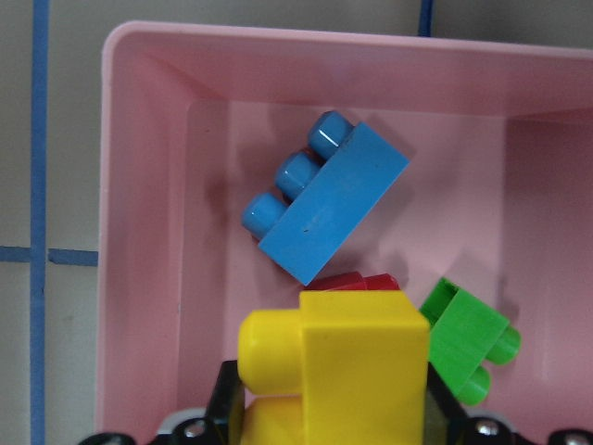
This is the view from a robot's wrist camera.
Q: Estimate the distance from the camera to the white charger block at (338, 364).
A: not in frame
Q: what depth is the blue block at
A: 9.9 inches
